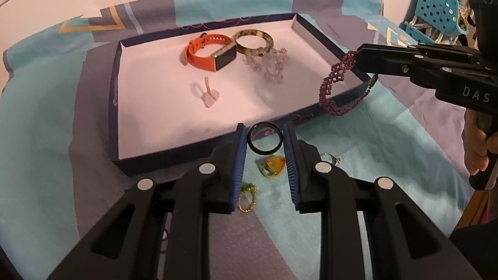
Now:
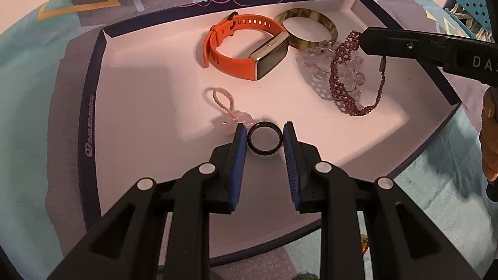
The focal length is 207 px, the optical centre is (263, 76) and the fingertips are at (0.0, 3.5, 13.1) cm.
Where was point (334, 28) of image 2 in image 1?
[272, 40]
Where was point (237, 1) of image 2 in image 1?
[206, 25]
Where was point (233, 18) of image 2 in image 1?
[203, 36]
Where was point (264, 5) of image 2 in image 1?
[224, 28]
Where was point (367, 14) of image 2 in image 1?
[302, 30]
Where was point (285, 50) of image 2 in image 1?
[234, 54]
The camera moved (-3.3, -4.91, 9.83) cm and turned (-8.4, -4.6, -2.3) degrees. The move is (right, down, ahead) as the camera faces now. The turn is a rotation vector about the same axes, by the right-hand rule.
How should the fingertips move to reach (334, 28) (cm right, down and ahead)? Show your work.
Match in image 1: (272, 40)
Lens distortion: too large to triangulate
Depth ≈ 20.1 cm
Right of the camera ≈ 7.4 cm
Down from the camera ≈ -5.0 cm
Offset = (right, down, depth) - fingertips = (7.4, -5.0, 20.1) - (0.0, 3.5, 13.1) = (7.4, -8.5, 7.0) cm
Is that point where the fingertips would close? no
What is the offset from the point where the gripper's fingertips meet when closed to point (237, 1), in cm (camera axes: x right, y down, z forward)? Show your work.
Match in image 1: (206, 25)
Lens distortion: too large to triangulate
Depth ≈ 18.6 cm
Right of the camera ≈ -2.4 cm
Down from the camera ≈ -7.2 cm
Offset = (right, down, depth) - fingertips = (-2.4, -7.2, 18.6) - (0.0, 3.5, 13.1) = (-2.4, -10.7, 5.5) cm
Is that point where the fingertips would close? no
